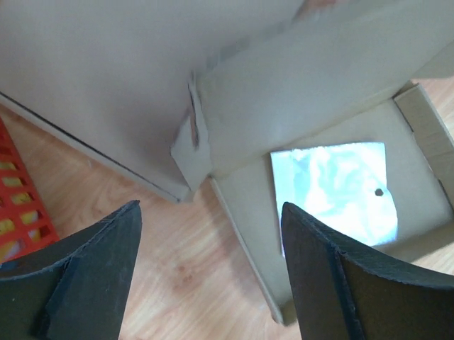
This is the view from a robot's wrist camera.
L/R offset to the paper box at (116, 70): 6.8 cm to the left
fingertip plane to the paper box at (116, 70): 11.3 cm
